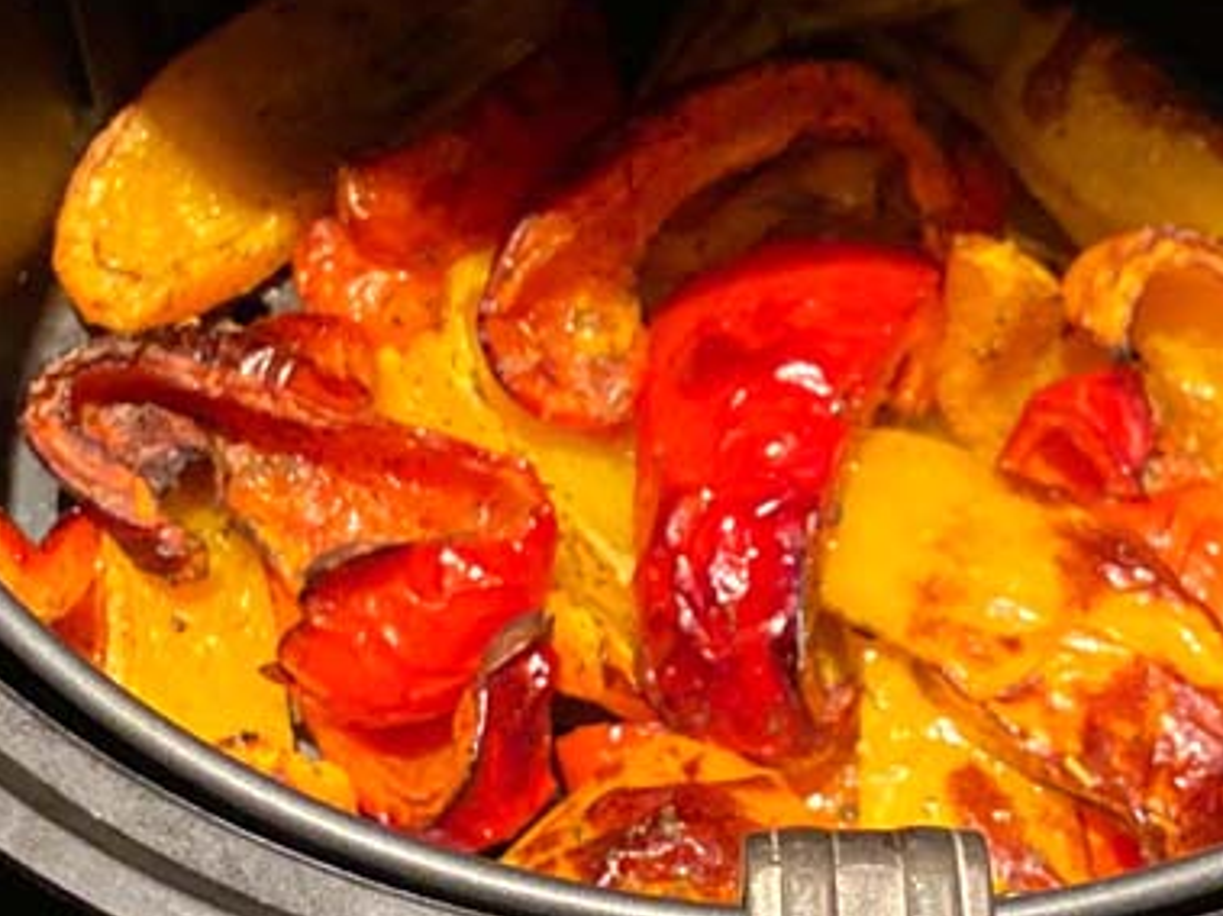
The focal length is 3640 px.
Operator: Could you estimate how far the blistered pepper at [1066, 114] is from the camera? Roughly is fine.
Robot: 43 cm.
Operator: Please report the distance between the lens and the roasted red pepper strip at [317, 514]. Roughly is fine.
Robot: 38 cm.
Operator: Can you measure the roasted red pepper strip at [317, 514] to pixel [1069, 469]? Roughly is fine.
Robot: 8 cm.
Operator: Tell me which of pixel [705, 411] and pixel [14, 759] is more distant from the lens.
Robot: Pixel [705, 411].
Operator: How far off is pixel [1069, 469] from whoever took this picture? Roughly is fine.
Robot: 39 cm.
